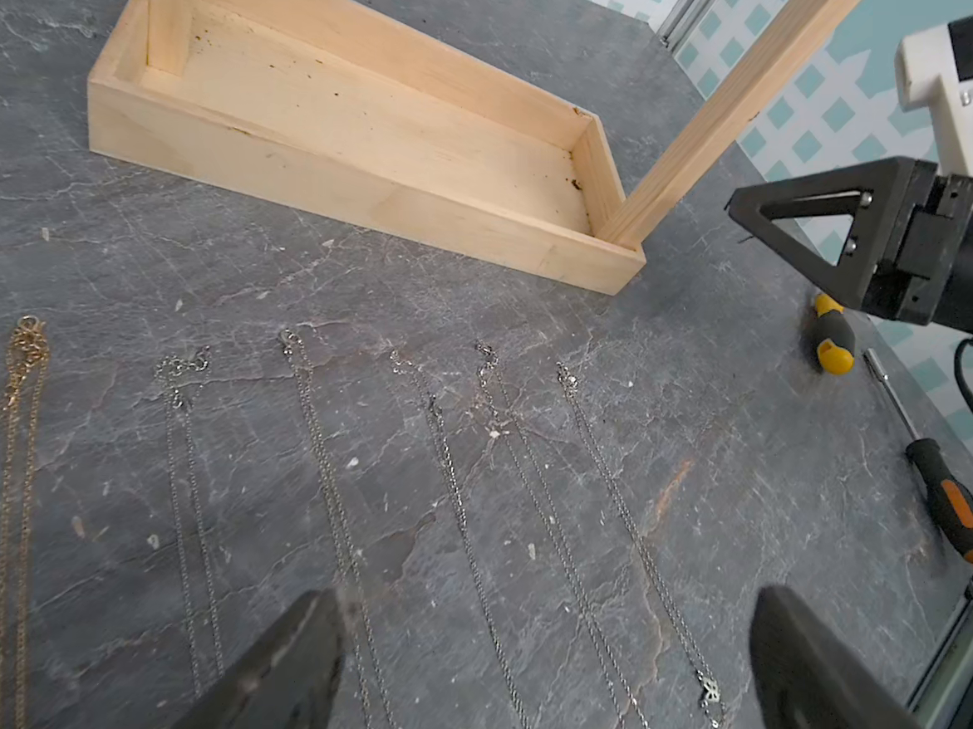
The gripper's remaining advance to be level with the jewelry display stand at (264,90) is 28 centimeters.
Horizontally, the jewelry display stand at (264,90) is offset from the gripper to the left.
